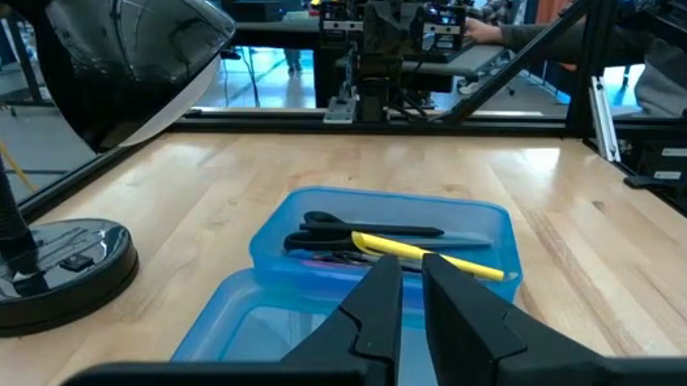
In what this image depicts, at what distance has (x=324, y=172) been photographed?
1.996ft

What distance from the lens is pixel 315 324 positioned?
0.33 m

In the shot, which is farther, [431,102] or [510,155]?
[431,102]

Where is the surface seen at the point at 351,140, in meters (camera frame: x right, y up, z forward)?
(0.016, 0.092, 0.740)

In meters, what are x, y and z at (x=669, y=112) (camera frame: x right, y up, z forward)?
(0.613, 0.151, 0.755)

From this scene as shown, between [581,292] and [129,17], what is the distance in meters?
0.41

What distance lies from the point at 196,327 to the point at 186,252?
0.14 metres

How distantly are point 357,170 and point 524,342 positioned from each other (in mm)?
558

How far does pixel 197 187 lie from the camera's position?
1.886 ft

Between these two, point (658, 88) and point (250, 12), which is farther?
point (250, 12)

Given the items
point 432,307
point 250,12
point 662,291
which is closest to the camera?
point 432,307

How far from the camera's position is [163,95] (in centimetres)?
26.6

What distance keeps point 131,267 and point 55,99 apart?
179 millimetres

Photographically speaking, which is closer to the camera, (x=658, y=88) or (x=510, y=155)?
(x=510, y=155)

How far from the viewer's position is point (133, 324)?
1.126 ft

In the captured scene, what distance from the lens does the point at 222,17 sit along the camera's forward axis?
298mm

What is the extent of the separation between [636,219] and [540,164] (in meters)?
0.17

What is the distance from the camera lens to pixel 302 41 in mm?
1085

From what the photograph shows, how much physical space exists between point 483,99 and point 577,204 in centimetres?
31.1

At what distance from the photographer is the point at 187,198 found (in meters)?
0.54

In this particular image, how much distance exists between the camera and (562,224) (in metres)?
0.46

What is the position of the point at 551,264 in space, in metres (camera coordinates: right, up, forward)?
(0.201, -0.069, 0.396)

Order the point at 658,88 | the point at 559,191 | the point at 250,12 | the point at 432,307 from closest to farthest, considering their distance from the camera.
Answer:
the point at 432,307 < the point at 559,191 < the point at 658,88 < the point at 250,12
